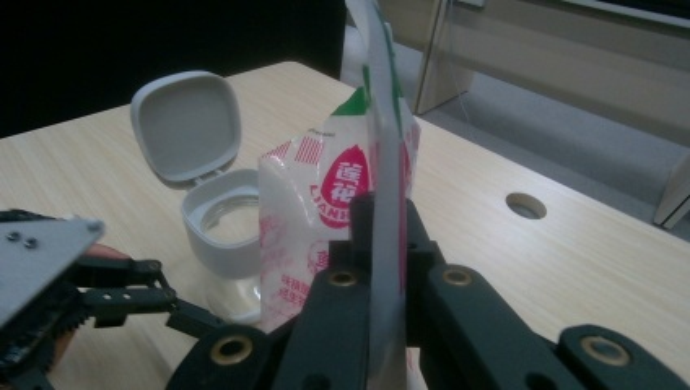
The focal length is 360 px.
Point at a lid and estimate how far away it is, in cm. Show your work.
Location: (186, 112)
Endpoints: (171, 75), (204, 173)
Span in the image = sqrt((204 - 171)**2 + (173 - 75)**2) = 103 px
Real span ~ 7.6 cm
Distance = focal length * real span / span in the image = 360 * 7.6 / 103 = 26.6 cm
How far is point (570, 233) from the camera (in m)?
0.408
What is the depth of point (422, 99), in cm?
186.8
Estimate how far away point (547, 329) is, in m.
0.311
